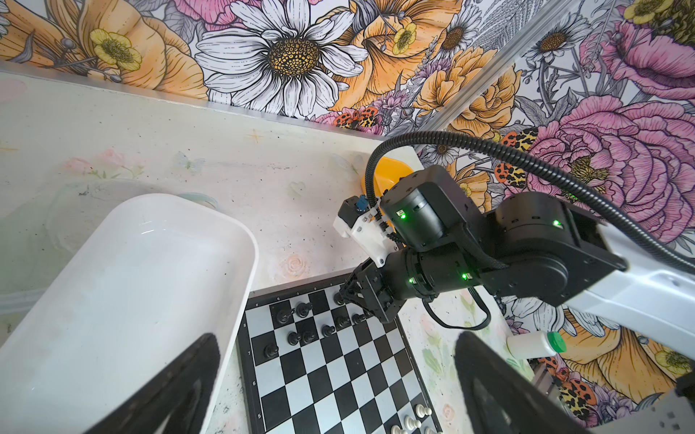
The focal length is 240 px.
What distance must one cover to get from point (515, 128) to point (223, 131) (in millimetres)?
771

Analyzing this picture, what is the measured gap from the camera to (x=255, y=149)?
49.7 centimetres

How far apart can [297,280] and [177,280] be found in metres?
0.170

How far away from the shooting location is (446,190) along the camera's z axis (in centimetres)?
22.1

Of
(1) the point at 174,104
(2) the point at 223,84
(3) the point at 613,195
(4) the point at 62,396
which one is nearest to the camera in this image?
(4) the point at 62,396

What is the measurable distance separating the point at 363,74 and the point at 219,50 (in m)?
0.320

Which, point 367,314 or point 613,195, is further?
point 613,195

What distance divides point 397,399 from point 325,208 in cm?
33.5

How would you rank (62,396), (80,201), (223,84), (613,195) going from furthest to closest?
(613,195) → (223,84) → (80,201) → (62,396)

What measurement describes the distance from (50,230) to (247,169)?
0.259m

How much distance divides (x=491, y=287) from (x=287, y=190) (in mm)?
375

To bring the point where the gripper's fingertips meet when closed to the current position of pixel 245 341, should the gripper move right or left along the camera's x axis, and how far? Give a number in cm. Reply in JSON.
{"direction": "left", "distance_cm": 11.9}

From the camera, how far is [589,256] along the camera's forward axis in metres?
0.176

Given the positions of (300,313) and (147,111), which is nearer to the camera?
(300,313)

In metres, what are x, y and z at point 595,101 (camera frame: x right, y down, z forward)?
(0.608, -0.237, 0.577)

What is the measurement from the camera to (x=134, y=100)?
1.351ft

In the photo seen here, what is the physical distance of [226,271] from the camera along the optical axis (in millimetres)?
355

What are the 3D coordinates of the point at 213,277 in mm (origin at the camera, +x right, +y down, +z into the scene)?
(-176, 90, 342)

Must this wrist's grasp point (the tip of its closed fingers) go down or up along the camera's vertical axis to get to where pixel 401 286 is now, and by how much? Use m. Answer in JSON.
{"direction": "down", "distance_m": 0.037}

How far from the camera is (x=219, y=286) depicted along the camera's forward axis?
0.341 meters

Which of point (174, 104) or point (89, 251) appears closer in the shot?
point (89, 251)

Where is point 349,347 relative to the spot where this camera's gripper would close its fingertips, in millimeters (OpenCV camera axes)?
(17, 152, 287)

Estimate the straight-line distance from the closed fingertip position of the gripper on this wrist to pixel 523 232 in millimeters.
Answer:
183

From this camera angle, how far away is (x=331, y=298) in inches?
15.99

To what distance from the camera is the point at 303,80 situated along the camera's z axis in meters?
0.555

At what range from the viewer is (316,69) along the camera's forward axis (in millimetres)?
542

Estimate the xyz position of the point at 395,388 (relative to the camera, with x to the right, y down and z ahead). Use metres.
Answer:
(0.090, 0.268, 0.390)
